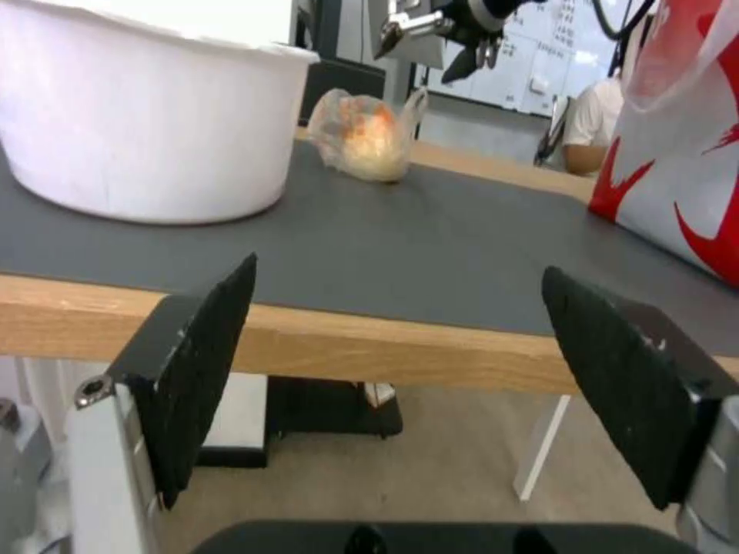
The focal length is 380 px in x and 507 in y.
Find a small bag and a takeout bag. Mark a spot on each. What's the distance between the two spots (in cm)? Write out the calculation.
Small bag: pixel (366, 141), depth ≈ 41.4 cm
Takeout bag: pixel (677, 153), depth ≈ 42.1 cm
Difference in the image plane ≈ 35.4 cm
Depth difference = 42.1 − 41.4 = 0.7 cm
Distance = √(difference in the image plane² + depth difference²) = √(35.4² + 0.7²) = 35.4 cm
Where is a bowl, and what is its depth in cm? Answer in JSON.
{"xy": [145, 116], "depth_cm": 20.6}
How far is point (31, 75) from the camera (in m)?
0.194
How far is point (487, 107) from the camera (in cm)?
303.2
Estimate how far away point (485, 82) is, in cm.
282.4
